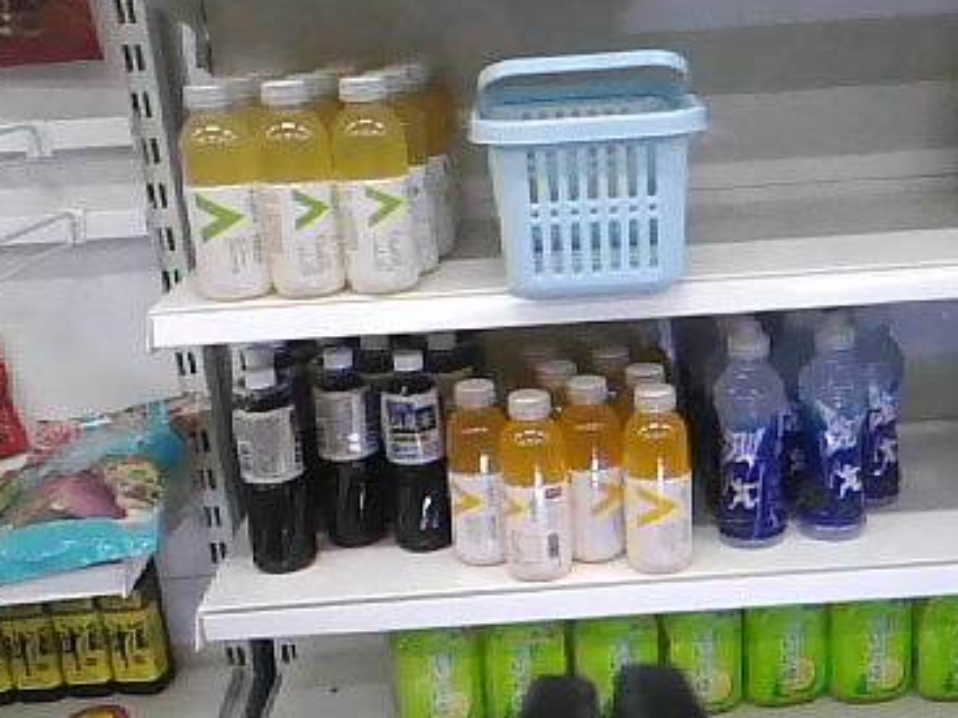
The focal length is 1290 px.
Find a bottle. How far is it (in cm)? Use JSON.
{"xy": [220, 150], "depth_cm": 110.8}
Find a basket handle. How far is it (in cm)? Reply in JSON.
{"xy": [638, 58], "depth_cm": 104.1}
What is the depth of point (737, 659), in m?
1.475
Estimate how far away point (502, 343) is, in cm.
136.9
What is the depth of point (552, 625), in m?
1.400
